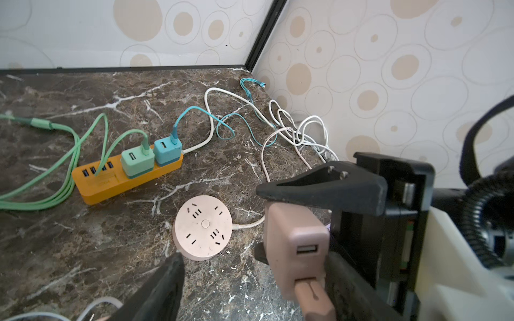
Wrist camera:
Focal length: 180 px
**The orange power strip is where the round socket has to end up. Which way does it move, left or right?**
Left.

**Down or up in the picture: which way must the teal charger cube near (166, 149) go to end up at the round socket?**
Down.

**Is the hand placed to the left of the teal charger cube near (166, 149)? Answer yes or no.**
No.

